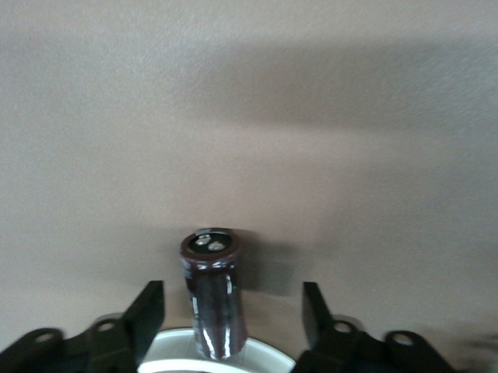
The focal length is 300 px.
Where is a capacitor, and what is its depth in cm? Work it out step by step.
Pixel: (212, 299)
Edges: (189, 295), (240, 291)
Apparent size = √((240 - 189)² + (295 - 291)²) = 51 px
Actual size ≈ 2.4 cm
Distance = focal length × actual size / apparent size = 300 × 2.4 / 51 = 14.1 cm
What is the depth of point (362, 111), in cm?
13.0
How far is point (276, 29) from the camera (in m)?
0.123
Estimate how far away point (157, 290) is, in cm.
15.0
